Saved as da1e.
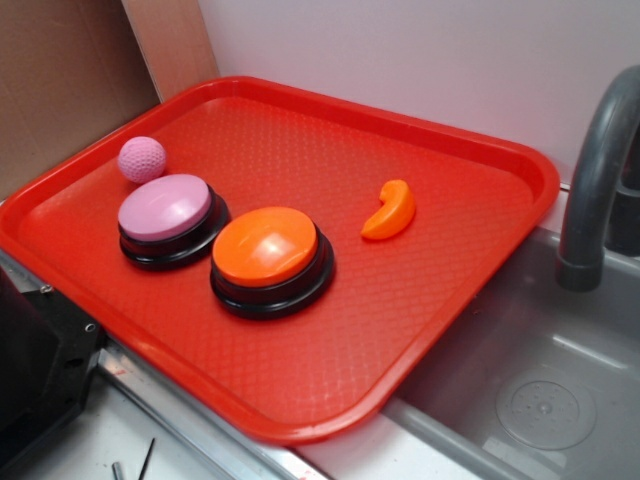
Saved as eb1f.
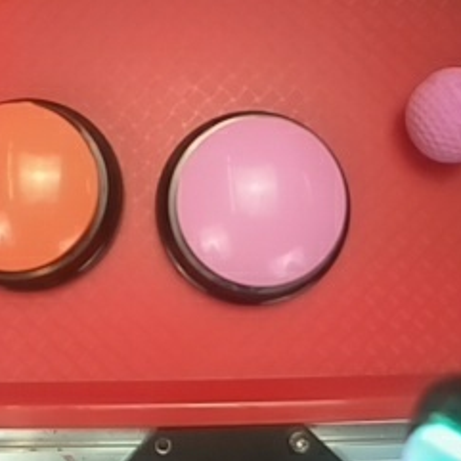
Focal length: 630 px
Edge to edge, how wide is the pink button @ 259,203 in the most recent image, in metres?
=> 0.081m
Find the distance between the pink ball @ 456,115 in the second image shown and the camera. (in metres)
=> 0.262m
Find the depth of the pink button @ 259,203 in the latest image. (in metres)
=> 0.265m
